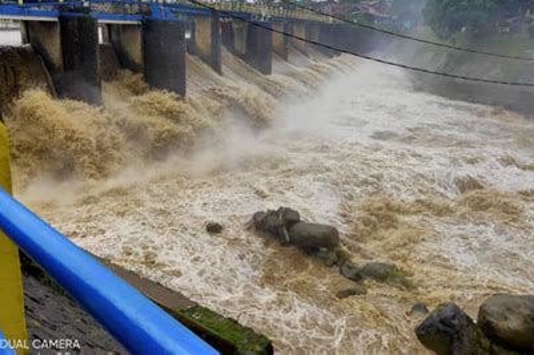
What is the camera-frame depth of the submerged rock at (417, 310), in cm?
689.8
